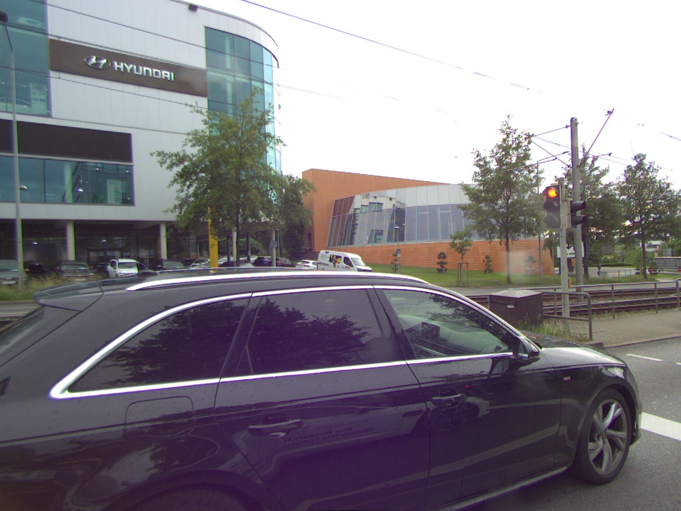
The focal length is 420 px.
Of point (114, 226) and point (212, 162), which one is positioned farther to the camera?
point (114, 226)

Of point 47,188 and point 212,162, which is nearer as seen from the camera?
point 212,162

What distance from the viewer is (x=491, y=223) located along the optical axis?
116 ft

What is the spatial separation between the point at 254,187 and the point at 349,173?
46025 millimetres

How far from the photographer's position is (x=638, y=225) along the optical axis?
48742 millimetres

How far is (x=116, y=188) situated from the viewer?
3099 cm

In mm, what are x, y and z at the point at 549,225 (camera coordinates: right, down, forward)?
(4110, -566, 8144)

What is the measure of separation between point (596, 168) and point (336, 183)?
1404 inches

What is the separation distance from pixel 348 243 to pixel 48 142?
3757cm

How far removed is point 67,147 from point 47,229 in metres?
19.0

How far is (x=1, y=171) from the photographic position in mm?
27570

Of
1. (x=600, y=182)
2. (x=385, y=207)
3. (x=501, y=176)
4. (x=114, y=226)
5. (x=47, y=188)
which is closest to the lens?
(x=47, y=188)

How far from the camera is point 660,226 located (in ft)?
145

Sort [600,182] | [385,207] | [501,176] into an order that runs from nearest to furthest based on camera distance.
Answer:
[501,176] < [600,182] < [385,207]

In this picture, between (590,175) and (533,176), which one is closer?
(533,176)

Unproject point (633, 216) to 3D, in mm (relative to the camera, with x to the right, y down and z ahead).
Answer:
(34897, -4497, 48975)

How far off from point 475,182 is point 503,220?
4.82 meters

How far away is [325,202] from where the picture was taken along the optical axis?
212ft

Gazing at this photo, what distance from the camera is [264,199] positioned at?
23.8 m

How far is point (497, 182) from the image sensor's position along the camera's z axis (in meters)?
35.2

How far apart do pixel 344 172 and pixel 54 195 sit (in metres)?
43.8

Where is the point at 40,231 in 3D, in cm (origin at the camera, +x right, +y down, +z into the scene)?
(-3060, -240, 4352)

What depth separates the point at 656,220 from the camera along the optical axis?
44.3 meters
